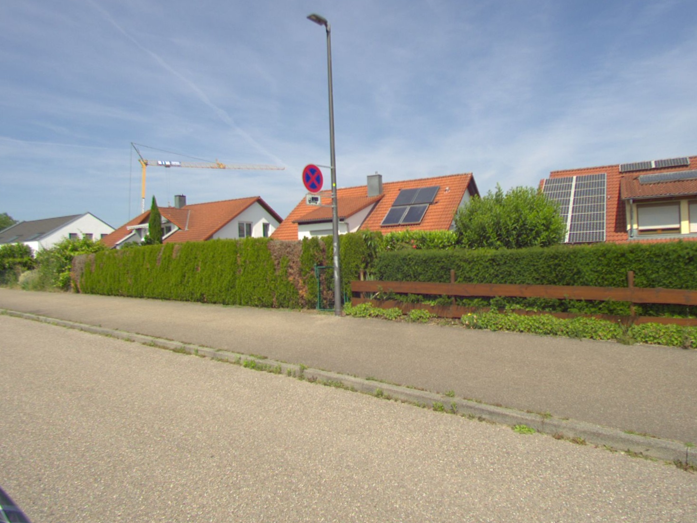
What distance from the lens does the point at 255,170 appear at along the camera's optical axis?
76.1 meters

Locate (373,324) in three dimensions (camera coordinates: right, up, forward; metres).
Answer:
(0.48, -1.15, 9.00)

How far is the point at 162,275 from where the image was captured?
15720 mm

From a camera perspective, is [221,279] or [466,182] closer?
[221,279]

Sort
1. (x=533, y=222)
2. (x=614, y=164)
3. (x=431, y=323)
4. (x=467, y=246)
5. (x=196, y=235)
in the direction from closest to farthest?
1. (x=431, y=323)
2. (x=533, y=222)
3. (x=467, y=246)
4. (x=614, y=164)
5. (x=196, y=235)

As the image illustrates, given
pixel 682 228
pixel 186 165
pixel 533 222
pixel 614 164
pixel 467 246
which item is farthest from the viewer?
pixel 186 165

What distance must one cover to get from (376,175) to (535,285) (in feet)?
76.1

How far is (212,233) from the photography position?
33.7 m

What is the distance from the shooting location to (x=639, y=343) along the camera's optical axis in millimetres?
6334

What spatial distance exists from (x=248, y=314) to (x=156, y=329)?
210cm

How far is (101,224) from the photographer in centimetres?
5096

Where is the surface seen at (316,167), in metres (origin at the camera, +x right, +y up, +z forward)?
(-0.67, 1.91, 9.91)

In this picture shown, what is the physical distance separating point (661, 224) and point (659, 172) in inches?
207

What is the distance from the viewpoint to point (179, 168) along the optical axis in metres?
69.4

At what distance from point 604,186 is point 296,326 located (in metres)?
19.7

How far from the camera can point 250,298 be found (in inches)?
497

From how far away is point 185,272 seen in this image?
14.8m

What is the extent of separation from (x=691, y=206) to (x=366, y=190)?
18381 millimetres

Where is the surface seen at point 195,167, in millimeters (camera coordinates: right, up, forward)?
(-22376, 13456, 70669)

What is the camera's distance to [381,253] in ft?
35.0

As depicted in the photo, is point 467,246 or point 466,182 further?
point 466,182

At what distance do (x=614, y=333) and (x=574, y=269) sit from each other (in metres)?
1.10

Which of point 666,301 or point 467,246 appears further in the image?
point 467,246
